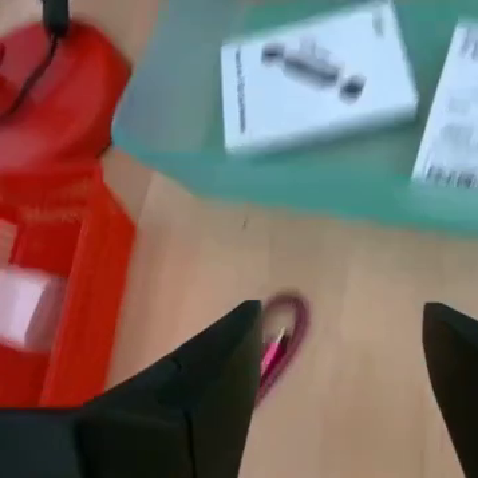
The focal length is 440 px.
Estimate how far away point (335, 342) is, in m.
0.223
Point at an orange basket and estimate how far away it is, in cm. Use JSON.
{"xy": [40, 220], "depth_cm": 28.2}
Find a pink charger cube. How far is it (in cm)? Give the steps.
Position in the image: (16, 313)
Edges: (9, 345), (28, 270)
Size in the image = sqrt((28 - 9)^2 + (345 - 270)^2) = 77 px
Actual size ≈ 4.1 cm
Distance from the camera = focal length * actual size / size in the image = 440 * 4.1 / 77 = 23.4 cm
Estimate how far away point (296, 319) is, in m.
0.232
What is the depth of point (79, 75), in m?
0.299
